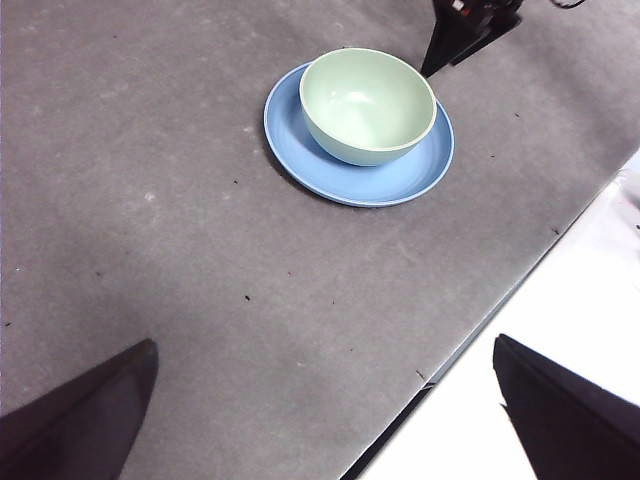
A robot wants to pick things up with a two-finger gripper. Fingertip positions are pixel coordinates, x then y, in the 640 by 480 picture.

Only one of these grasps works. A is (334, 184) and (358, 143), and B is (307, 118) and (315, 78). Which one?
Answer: A

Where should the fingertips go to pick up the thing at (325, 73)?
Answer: [[289, 97], [353, 114]]

